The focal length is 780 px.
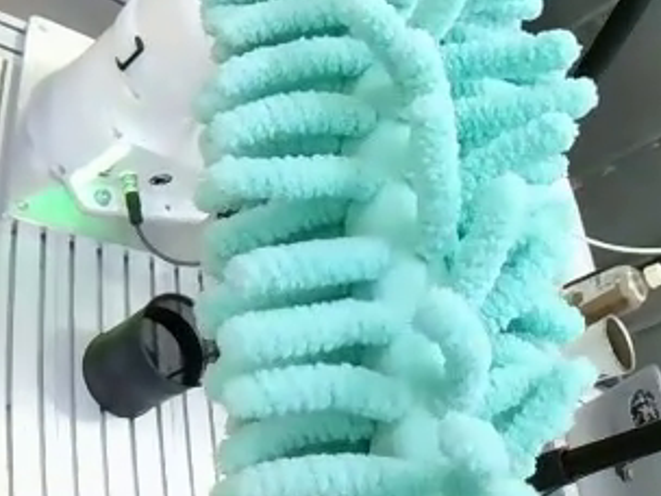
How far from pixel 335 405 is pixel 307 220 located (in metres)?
0.026

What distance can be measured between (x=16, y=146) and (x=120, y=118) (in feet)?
0.448

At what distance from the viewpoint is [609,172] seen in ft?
8.280

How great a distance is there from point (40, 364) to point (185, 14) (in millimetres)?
279

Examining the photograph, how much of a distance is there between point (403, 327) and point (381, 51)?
0.126 feet

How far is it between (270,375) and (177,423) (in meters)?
0.555

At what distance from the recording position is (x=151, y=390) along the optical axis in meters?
0.554

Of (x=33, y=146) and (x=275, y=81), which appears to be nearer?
(x=275, y=81)

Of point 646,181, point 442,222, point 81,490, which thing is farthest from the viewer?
point 646,181

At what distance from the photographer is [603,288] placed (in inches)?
38.20

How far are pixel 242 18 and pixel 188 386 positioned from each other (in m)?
0.471

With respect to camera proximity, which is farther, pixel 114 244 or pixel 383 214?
pixel 114 244

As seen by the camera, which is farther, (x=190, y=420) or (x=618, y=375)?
(x=618, y=375)

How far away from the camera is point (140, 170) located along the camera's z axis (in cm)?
60.2

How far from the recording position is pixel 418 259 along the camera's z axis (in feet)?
0.350

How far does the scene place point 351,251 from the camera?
0.347 ft

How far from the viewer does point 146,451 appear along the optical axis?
0.597 m

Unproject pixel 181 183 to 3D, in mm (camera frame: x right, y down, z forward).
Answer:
(-122, -53, 633)

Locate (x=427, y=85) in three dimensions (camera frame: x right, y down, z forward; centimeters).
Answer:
(1.3, -2.2, 10.5)

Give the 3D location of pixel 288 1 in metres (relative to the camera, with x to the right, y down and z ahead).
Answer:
(-0.007, -0.037, 0.114)

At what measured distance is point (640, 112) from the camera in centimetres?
249.2

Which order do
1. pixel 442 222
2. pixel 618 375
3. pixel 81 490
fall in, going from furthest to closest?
pixel 618 375 → pixel 81 490 → pixel 442 222

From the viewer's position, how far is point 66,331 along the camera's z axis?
597mm
